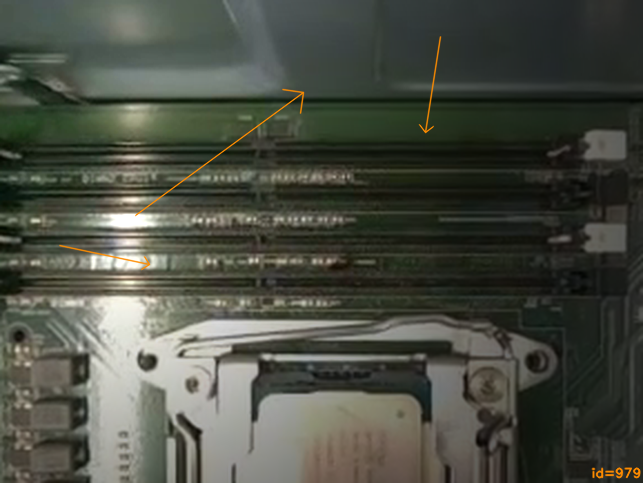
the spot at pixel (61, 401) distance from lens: 211 mm
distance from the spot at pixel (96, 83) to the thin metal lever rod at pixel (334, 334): 82 mm
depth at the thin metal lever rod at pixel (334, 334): 210 mm
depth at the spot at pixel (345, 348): 210 mm
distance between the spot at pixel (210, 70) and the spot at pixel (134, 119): 29 mm
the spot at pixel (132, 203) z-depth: 216 mm
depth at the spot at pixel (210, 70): 199 mm
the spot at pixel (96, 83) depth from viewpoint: 213 mm
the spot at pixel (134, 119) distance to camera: 218 mm
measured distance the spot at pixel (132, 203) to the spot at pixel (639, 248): 123 mm
